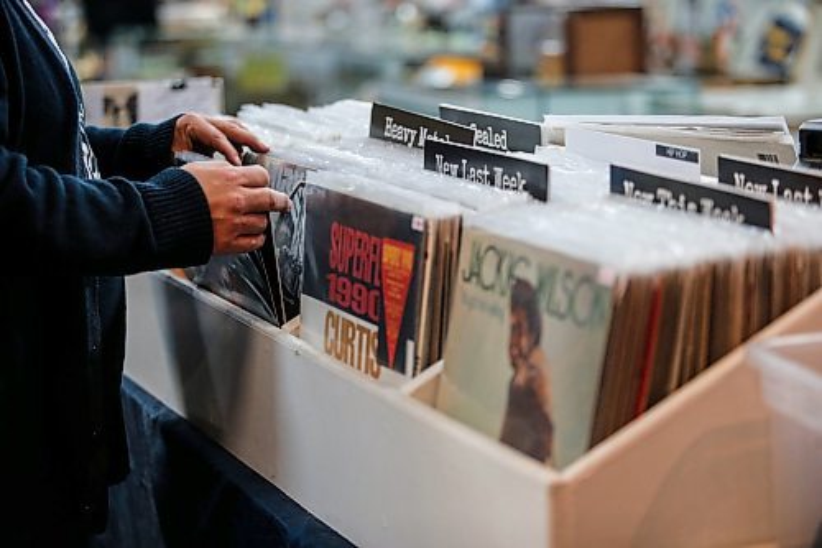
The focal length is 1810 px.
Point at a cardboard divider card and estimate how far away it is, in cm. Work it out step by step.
Pixel: (692, 198)
Opposite edges: (610, 178), (771, 214)
Size in pixels = sqrt((771 - 610)^2 + (214 - 178)^2) = 165 px
True size: about 26.0 cm
Distance = focal length * true size / size in pixels = 1810 * 26.0 / 165 = 285.2 cm
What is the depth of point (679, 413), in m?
2.64
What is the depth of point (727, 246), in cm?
269.2
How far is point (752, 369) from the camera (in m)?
2.67
